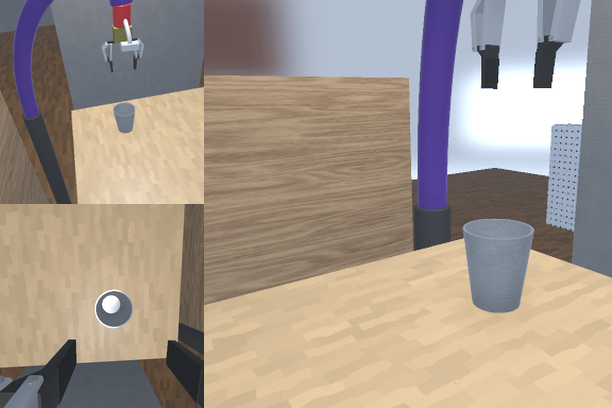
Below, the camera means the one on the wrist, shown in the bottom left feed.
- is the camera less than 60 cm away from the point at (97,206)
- yes
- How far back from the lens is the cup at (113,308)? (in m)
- around 0.369 m
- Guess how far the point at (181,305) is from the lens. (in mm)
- around 767 mm
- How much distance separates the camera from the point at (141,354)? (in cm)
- around 39.2 cm
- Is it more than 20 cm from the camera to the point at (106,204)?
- yes
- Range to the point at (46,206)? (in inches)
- around 13.4 in
